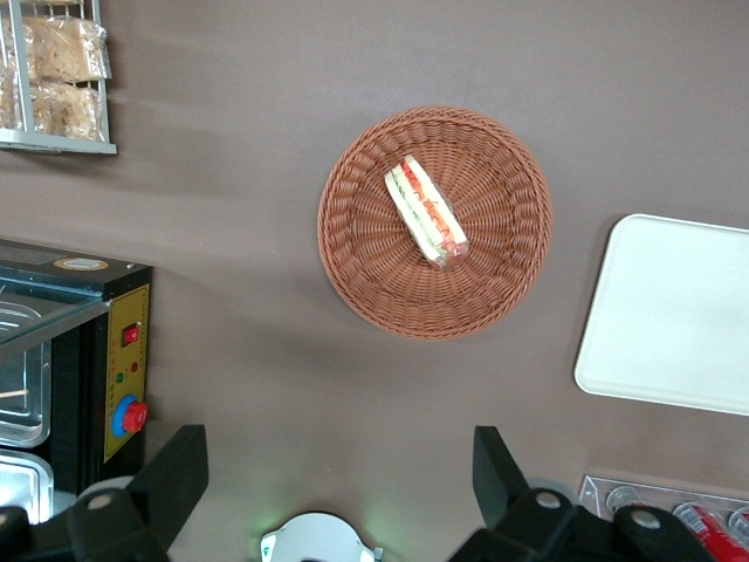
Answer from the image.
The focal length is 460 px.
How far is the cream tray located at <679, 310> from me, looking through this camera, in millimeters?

approximately 643 millimeters

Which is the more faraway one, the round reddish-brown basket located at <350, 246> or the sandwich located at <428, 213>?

the round reddish-brown basket

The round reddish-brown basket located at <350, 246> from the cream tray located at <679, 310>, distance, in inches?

approximately 18.8 inches

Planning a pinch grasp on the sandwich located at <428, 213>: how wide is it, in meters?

approximately 0.051 meters

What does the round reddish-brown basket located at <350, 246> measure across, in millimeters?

approximately 293 millimeters

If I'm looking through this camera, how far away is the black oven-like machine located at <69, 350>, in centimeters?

approximately 54.4 centimeters

